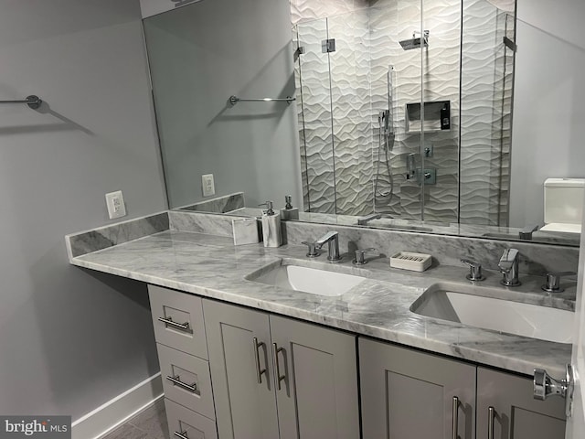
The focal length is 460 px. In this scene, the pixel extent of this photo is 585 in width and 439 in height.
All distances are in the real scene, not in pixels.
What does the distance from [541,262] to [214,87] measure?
60.6 inches

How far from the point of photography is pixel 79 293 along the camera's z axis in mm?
2021

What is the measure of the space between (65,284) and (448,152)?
1.65 metres

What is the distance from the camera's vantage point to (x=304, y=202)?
192 centimetres

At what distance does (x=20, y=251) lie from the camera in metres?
1.80

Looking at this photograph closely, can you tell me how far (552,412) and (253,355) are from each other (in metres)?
0.82

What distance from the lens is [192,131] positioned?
2.24 meters

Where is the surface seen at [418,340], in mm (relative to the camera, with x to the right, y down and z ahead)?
(291, 281, 1058)

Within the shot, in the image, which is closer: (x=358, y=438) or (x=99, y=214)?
(x=358, y=438)

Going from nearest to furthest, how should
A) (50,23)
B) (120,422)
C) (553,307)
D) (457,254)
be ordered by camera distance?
(553,307) < (457,254) < (50,23) < (120,422)

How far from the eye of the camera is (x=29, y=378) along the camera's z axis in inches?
73.5

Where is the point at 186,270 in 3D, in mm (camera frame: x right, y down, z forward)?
(-392, 187, 1682)

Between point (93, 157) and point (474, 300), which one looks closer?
point (474, 300)

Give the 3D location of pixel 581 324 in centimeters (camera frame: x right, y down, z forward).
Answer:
(42, 15, 66)

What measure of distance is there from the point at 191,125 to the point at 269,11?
675 millimetres

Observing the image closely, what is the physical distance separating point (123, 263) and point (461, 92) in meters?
1.40

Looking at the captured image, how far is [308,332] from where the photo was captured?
50.1 inches

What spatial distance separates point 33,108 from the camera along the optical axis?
5.92 ft

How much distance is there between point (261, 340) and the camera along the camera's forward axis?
139cm

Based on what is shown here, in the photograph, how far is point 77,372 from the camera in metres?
2.03

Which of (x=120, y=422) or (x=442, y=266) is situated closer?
(x=442, y=266)

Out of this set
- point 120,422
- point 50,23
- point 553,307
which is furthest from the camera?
point 120,422

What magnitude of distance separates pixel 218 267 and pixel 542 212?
3.58 feet
